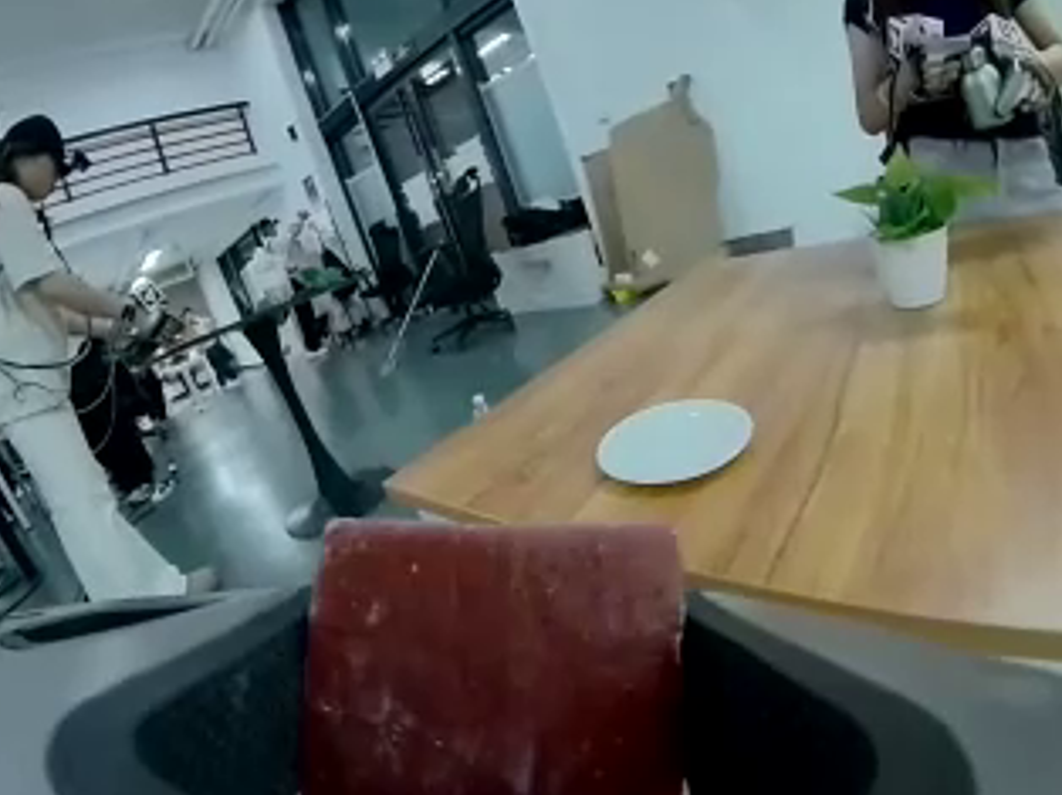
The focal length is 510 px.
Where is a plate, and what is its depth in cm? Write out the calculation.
Location: (674, 438)
Endpoints: (600, 444), (749, 444)
Size in the image = 749 - 600 = 149 px
Actual size ≈ 15.1 cm
Depth = focal length · actual size / size in the image = 510 · 15.1 / 149 = 51.7 cm
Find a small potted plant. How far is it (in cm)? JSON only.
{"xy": [901, 231], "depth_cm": 53.9}
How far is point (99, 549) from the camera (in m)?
1.151
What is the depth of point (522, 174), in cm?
444.5
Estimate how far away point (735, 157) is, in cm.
294.5
